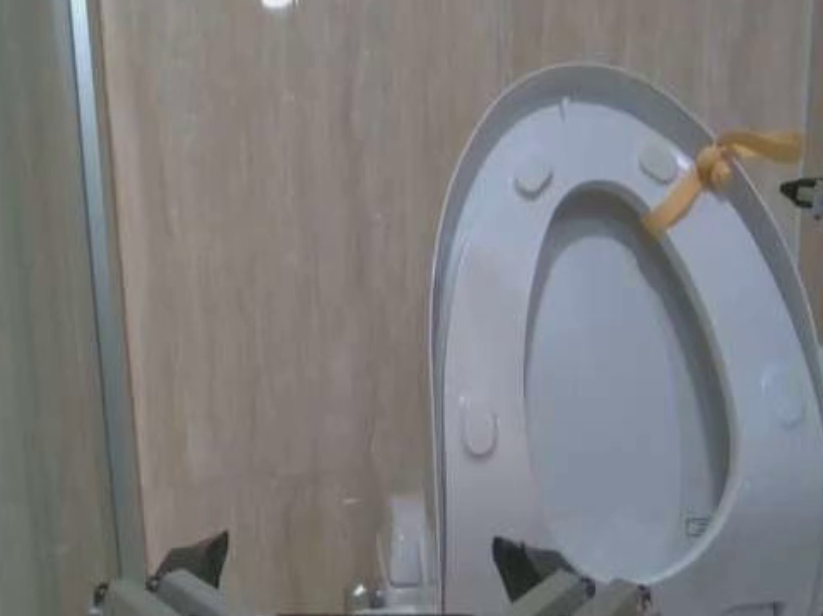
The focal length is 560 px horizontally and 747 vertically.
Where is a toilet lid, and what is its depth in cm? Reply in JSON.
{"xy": [633, 411], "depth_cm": 59.4}
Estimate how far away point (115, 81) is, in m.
0.80
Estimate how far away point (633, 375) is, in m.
0.59
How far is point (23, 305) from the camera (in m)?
0.81
